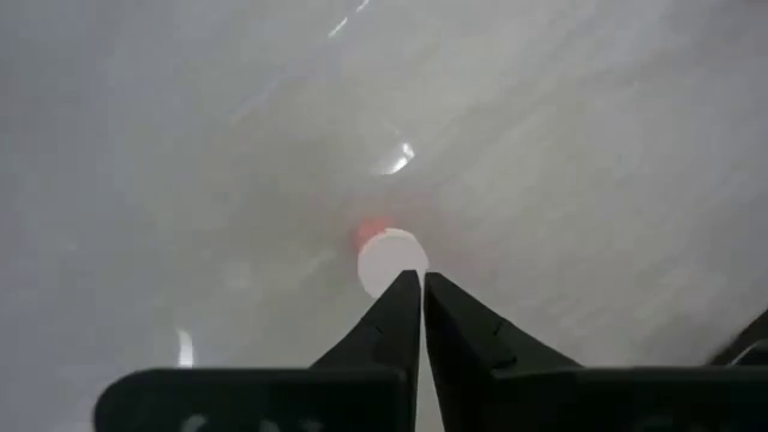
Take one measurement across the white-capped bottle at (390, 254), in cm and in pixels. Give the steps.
Real size ≈ 2.6 cm
Endpoints: (357, 263), (421, 247)
Size in the image = √((421 - 357)² + (263 - 247)²) = 66 px
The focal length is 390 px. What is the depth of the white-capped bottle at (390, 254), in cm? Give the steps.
Distance = focal length · real size / size in the image = 390 · 2.6 / 66 = 15.4 cm
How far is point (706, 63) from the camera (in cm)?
21.7
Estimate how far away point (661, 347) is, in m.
0.248
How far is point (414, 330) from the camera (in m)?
0.072
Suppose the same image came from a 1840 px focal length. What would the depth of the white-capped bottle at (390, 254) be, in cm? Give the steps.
Distance = focal length · real size / size in the image = 1840 · 2.6 / 66 = 72.5 cm
